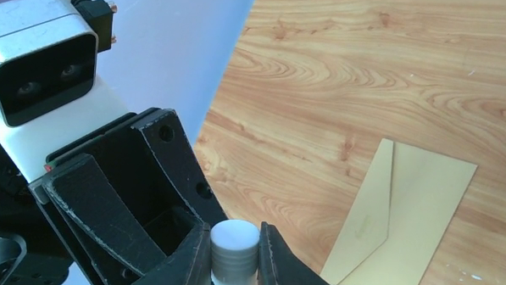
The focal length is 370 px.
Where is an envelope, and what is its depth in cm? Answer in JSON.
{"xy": [417, 180], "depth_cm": 41.4}
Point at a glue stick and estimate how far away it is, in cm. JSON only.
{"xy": [235, 232], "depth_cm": 14.0}
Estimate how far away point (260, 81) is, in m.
0.630
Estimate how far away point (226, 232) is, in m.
0.140
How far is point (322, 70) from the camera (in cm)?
54.1
